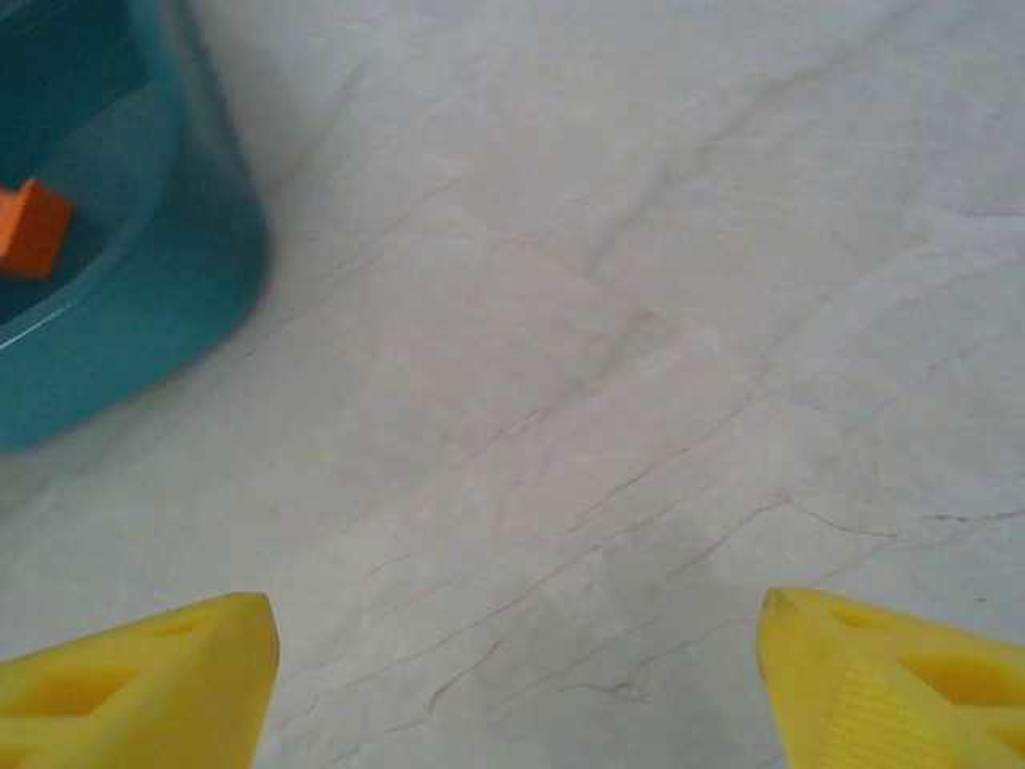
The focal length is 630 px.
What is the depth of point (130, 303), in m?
0.169
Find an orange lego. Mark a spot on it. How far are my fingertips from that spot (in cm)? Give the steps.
Where the fingertips would meet: at (515, 624), depth ≈ 9.3 cm
Orange lego: at (34, 215), depth ≈ 23.4 cm
Forward = object depth - fingertip depth = 23.4 - 9.3 = 14.1 cm
Right of the fingertips ≈ -17.8 cm
Down from the fingertips ≈ -9.9 cm
Total distance = √(forward² + right² + down²) = √(14.1² + (-17.8)² + (-9.9)²) = 24.8 cm
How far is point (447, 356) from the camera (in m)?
0.200
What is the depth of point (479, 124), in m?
0.221
